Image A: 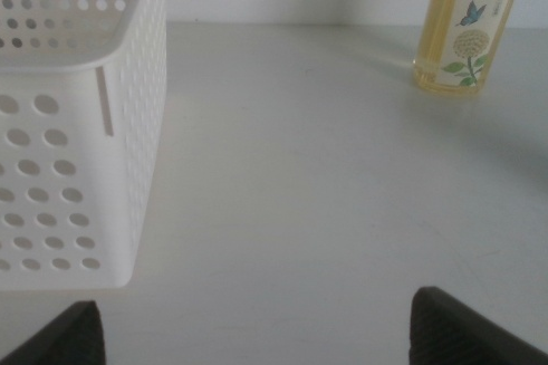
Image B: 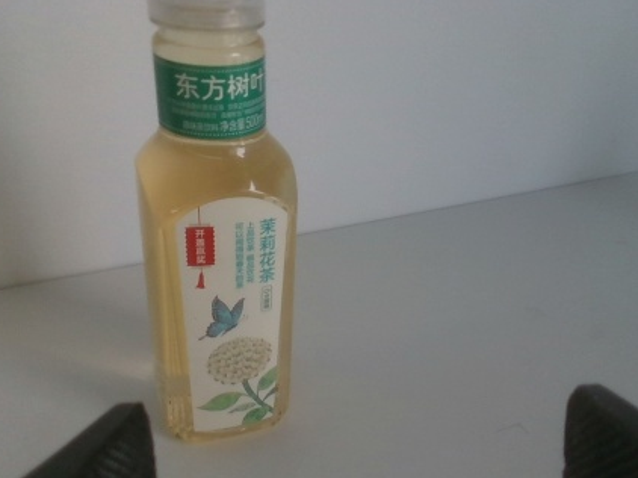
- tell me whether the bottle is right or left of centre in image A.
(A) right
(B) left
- A
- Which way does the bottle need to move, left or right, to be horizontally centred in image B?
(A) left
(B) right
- B
